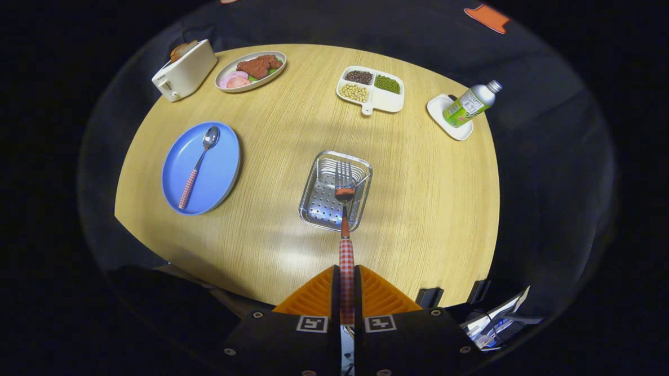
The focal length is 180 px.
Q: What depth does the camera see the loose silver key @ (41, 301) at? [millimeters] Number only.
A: not in the image
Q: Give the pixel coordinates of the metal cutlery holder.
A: (321, 204)
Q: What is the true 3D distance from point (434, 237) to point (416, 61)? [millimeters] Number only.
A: 658
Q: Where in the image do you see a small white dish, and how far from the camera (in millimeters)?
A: (439, 116), 355 mm
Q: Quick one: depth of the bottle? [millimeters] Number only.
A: 260
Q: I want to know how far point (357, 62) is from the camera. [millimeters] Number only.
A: 398
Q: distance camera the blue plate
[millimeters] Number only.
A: 301
